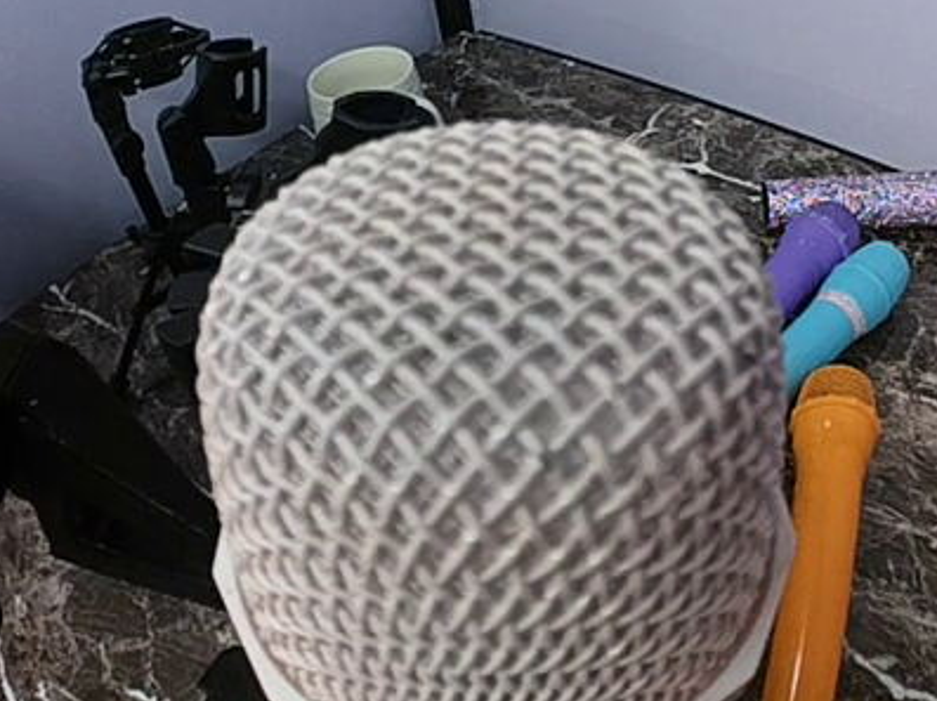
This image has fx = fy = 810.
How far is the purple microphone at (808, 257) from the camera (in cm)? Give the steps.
Physical size ≈ 3.6 cm
Edges: (784, 235), (827, 273)
Size in the image = sqrt((827 - 784)^2 + (273 - 235)^2) = 57 px
Depth = focal length * physical size / size in the image = 810 * 3.6 / 57 = 51.2 cm
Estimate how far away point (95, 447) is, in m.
0.140
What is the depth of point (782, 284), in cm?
47.5
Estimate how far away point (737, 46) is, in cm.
67.5
